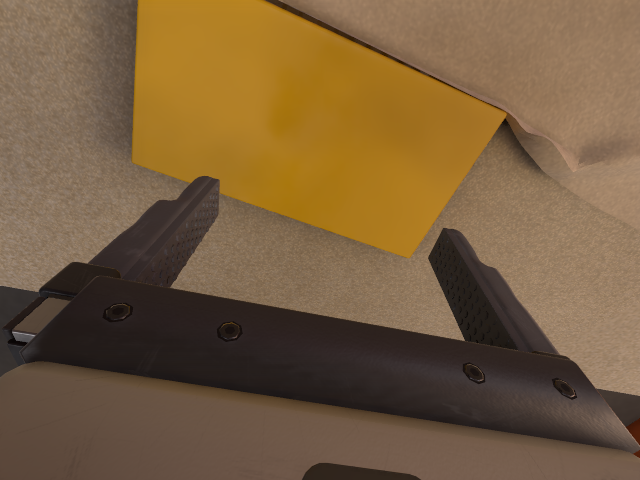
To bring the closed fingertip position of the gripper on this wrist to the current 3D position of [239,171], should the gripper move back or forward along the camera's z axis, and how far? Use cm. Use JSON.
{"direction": "forward", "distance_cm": 5.9}

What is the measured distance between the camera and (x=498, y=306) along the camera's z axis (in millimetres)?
106

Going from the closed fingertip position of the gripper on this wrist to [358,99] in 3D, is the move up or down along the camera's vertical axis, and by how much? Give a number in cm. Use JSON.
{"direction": "up", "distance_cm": 7.6}

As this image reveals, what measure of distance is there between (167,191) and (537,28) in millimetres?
275

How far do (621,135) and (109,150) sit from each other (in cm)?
36.7

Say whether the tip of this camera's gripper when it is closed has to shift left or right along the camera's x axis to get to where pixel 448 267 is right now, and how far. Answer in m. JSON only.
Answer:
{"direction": "right", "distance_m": 0.053}

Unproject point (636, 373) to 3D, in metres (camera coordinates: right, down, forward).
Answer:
(0.367, 0.155, 0.351)

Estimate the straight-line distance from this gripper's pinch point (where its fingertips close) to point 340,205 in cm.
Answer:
7.3

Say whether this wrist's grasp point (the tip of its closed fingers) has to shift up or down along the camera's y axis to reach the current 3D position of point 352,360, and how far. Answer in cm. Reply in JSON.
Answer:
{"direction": "down", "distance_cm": 3.3}

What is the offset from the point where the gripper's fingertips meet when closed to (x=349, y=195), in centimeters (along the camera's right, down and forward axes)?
(1.6, -2.3, 6.6)

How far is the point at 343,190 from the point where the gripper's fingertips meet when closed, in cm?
7.0

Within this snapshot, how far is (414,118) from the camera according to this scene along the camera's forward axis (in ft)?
0.62

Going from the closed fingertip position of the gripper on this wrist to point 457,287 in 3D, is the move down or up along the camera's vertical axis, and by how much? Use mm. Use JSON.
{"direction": "down", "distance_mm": 30}

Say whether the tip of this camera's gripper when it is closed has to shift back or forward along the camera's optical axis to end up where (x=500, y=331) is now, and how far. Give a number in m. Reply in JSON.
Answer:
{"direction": "back", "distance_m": 0.053}

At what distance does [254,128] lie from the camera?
0.640 ft

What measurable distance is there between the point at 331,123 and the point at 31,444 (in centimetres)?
18.9

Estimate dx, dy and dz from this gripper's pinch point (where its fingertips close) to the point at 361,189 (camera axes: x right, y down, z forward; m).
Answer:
(0.024, -0.026, 0.063)

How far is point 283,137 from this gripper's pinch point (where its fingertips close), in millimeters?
79

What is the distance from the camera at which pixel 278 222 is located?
25.7 cm

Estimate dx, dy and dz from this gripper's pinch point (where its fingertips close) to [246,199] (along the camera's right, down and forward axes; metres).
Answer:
(-0.059, -0.020, 0.070)
